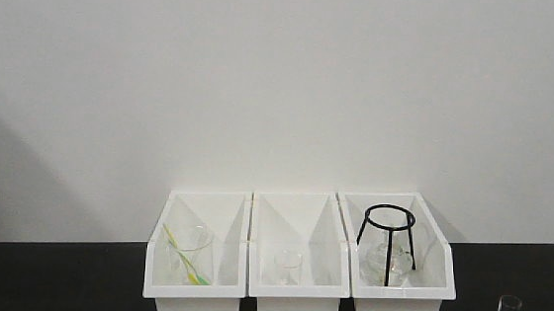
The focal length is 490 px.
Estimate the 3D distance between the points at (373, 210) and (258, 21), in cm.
40.0
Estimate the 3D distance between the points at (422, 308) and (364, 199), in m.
0.23
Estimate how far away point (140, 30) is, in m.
0.80
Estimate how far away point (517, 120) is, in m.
0.86
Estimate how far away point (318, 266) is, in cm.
89.2
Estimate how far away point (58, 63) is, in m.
0.83
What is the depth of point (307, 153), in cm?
89.2
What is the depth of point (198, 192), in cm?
92.0
